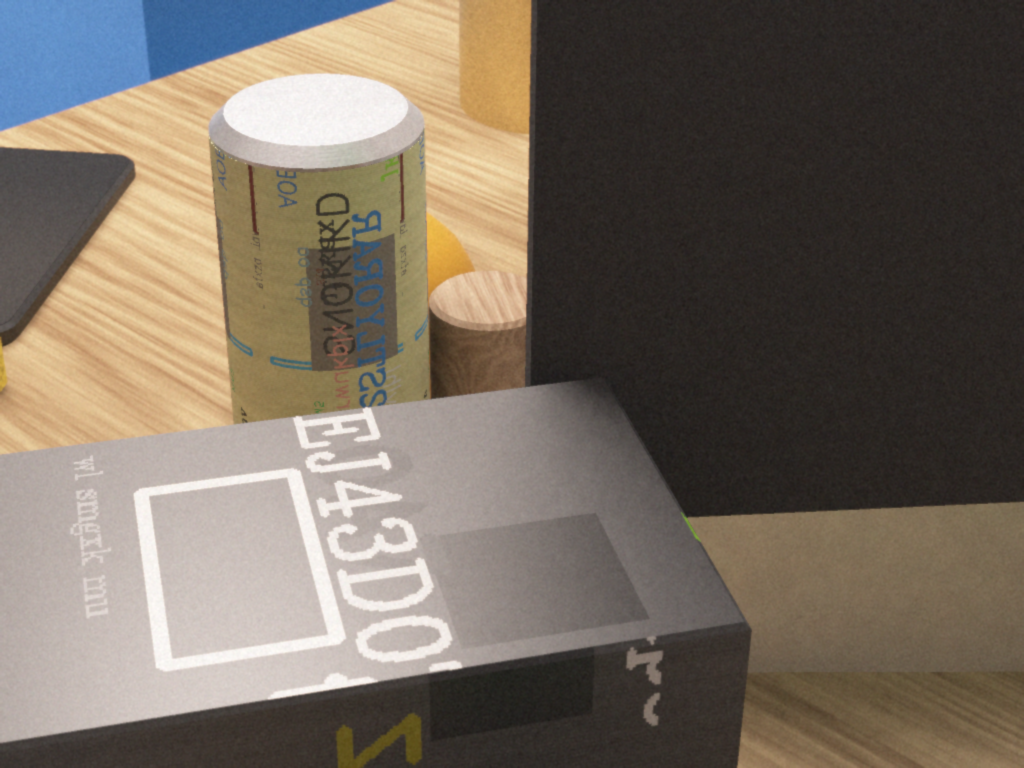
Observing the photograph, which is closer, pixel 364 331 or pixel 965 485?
pixel 965 485

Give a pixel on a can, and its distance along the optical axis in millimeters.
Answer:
(321,246), 419 millimeters

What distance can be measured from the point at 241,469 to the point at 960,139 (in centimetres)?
11.6

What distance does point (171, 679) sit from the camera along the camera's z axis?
0.209 m

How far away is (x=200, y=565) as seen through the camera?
0.748 feet

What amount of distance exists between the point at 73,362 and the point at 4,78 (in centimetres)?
139.5

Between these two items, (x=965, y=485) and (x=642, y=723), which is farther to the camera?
(x=965, y=485)

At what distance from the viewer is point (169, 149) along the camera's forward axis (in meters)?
0.733

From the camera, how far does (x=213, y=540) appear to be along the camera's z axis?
233 millimetres

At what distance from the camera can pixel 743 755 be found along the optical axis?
429 mm

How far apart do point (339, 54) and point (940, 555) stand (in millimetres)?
478

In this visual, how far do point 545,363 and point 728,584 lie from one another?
18.1cm

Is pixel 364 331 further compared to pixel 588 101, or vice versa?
pixel 364 331

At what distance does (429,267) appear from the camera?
518 mm

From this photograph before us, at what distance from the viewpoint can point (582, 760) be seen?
0.224 meters

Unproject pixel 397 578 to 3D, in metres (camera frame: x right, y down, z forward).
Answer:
(-0.015, 0.025, 0.226)

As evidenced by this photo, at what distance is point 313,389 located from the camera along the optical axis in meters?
0.440

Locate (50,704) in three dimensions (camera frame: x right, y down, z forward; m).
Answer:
(-0.054, 0.038, 0.205)
